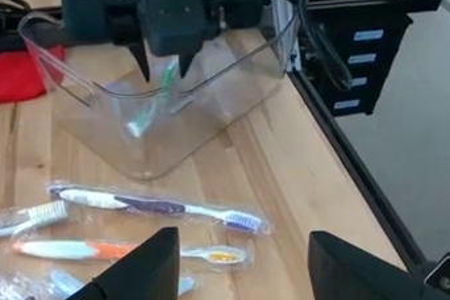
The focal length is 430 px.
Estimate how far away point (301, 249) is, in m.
0.347
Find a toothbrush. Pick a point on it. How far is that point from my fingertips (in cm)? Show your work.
Where the fingertips would meet: pixel (245, 246), depth ≈ 11.0 cm
Toothbrush: pixel (236, 220), depth ≈ 35.6 cm
Forward = object depth − fingertip depth = 35.6 − 11.0 = 24.6 cm
Right of the fingertips ≈ 1.5 cm
Down from the fingertips ≈ 2.1 cm
Total distance = √(forward² + right² + down²) = √(24.6² + 1.5² + 2.1²) = 24.7 cm
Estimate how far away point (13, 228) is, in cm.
35.0
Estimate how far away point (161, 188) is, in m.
0.388
